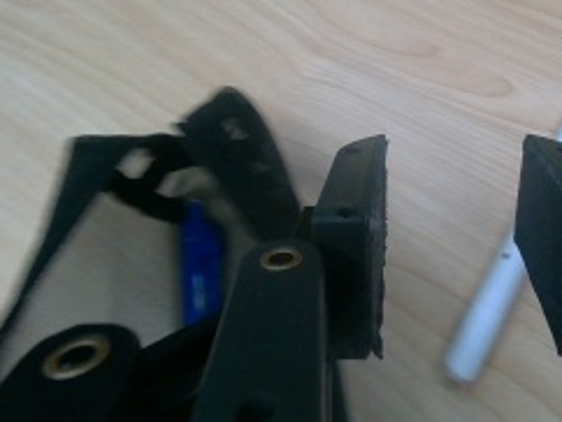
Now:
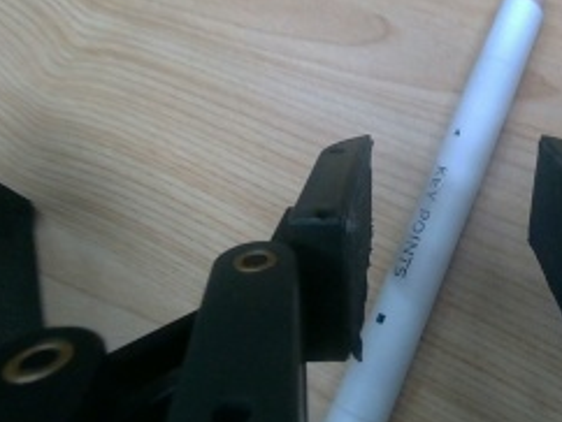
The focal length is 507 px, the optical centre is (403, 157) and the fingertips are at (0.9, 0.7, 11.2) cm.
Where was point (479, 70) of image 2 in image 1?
out of view
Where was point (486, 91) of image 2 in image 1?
out of view
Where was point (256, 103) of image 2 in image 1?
[425, 126]
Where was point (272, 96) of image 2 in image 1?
[436, 123]
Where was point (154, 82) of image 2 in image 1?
[358, 106]
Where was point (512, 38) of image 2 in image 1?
out of view
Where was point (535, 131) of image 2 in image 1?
out of view
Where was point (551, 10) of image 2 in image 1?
out of view
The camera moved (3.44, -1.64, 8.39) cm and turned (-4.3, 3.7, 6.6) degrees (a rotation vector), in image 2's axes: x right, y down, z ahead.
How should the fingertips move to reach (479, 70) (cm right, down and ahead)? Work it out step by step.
Match in image 1: out of view, so can't triangulate
Depth by eye: about 13.2 cm
Right of the camera = (x - centre x) * depth / focal length = (479 - 403) * 13.2 / 507 = 2.0 cm
Down from the camera = (y - centre y) * depth / focal length = (70 - 157) * 13.2 / 507 = -2.3 cm
From the fingertips = (right, down, depth) - fingertips = (2.0, -2.3, 13.2) - (0.9, 0.7, 11.2) = (1.1, -3.0, 2.0) cm
Between the fingers? no
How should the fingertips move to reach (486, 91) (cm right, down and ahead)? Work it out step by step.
Match in image 1: out of view, so can't triangulate
Depth by eye: about 12.9 cm
Right of the camera = (x - centre x) * depth / focal length = (486 - 403) * 12.9 / 507 = 2.1 cm
Down from the camera = (y - centre y) * depth / focal length = (91 - 157) * 12.9 / 507 = -1.7 cm
From the fingertips = (right, down, depth) - fingertips = (2.1, -1.7, 12.9) - (0.9, 0.7, 11.2) = (1.2, -2.4, 1.7) cm
Between the fingers? no
